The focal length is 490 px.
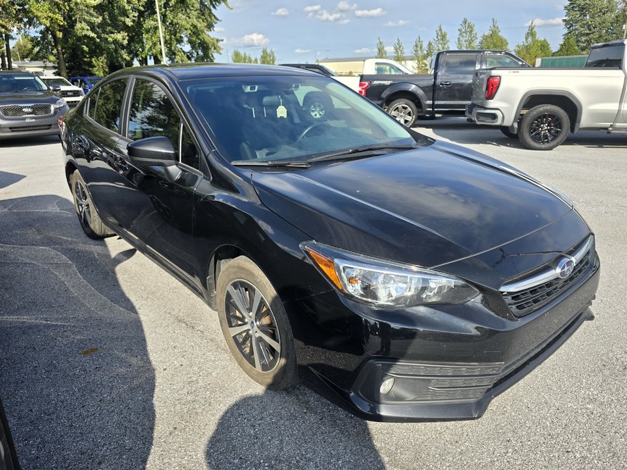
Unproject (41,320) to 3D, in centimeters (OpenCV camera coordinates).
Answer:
(-191, 60, 346)

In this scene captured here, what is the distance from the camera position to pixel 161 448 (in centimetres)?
227

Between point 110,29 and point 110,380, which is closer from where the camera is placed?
point 110,380

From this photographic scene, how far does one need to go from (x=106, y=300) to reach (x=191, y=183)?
1.46 m

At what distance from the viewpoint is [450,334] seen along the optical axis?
2.00 metres

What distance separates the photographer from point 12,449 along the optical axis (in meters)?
1.59

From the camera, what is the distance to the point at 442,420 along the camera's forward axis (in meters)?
2.06

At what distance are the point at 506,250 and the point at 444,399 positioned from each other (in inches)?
27.9

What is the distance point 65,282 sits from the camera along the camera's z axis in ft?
13.3

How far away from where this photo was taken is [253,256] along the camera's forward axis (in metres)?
2.41

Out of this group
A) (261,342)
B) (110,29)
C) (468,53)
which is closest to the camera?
(261,342)

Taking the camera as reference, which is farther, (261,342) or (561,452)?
(261,342)

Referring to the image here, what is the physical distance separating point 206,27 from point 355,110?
41.3 metres

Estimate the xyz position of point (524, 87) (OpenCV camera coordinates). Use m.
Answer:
(4.04, -2.82, 9.42)

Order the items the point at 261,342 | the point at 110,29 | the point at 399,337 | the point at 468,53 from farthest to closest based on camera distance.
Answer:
the point at 110,29, the point at 468,53, the point at 261,342, the point at 399,337

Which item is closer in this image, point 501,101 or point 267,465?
point 267,465

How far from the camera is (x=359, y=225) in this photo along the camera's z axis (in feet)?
7.30

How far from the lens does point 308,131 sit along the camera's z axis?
326 cm

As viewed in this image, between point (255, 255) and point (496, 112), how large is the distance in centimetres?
873

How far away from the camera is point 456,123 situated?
596 inches

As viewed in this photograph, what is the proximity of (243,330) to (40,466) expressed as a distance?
3.58ft

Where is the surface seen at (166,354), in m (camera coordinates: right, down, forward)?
(-0.90, 0.73, 3.01)

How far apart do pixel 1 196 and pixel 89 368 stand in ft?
16.9
